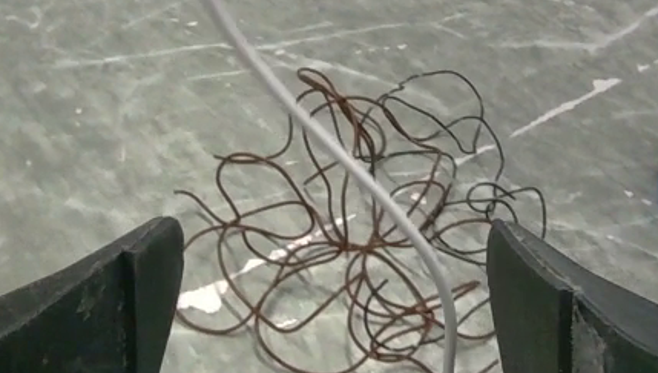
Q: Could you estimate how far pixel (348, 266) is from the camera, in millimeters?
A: 329
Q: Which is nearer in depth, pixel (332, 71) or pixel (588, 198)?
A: pixel (588, 198)
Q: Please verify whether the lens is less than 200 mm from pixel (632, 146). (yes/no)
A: no
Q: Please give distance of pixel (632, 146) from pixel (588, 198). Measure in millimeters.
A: 55
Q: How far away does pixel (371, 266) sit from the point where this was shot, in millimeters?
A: 340
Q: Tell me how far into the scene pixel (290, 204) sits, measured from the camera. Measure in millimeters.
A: 363
